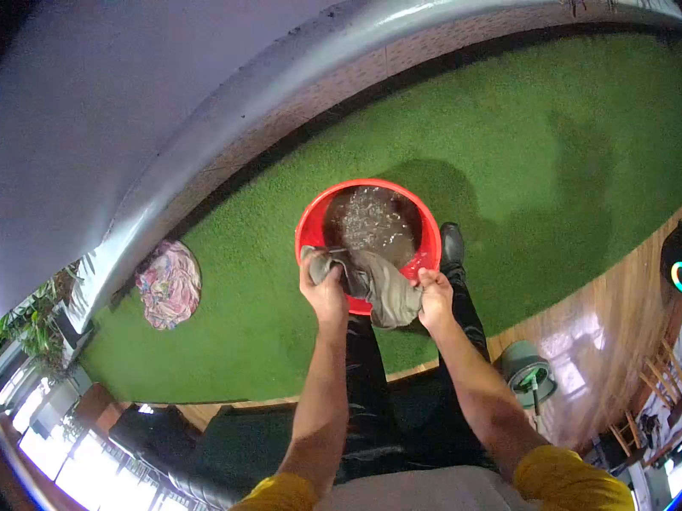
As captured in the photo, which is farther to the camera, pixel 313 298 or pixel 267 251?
pixel 267 251

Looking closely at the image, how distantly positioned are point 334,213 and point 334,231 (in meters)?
0.050

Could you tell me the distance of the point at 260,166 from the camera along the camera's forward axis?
0.912 metres

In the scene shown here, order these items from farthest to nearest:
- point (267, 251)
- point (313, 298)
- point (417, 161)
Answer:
point (267, 251) > point (417, 161) > point (313, 298)

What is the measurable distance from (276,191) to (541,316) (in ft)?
4.272

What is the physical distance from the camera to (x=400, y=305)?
19.93 inches

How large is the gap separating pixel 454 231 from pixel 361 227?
0.366 meters

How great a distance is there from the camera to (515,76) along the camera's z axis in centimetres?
62.3

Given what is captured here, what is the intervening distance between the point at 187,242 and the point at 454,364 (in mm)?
1167

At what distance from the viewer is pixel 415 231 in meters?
0.736

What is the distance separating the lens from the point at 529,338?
1.009 m

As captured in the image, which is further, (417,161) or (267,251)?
(267,251)

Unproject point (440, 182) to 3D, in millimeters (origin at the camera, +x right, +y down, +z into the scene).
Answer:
(340, -252, 834)

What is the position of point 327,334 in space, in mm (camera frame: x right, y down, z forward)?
(-22, 124, 404)

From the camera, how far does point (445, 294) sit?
47.8 centimetres

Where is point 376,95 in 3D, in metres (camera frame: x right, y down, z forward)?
(0.111, -0.539, 0.761)

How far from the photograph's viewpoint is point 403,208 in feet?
2.369

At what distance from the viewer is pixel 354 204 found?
74.3 centimetres

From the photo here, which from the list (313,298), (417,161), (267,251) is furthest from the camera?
(267,251)

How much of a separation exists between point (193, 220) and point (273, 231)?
404 millimetres

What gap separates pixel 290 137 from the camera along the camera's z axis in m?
0.840

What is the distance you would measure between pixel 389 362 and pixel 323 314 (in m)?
0.903
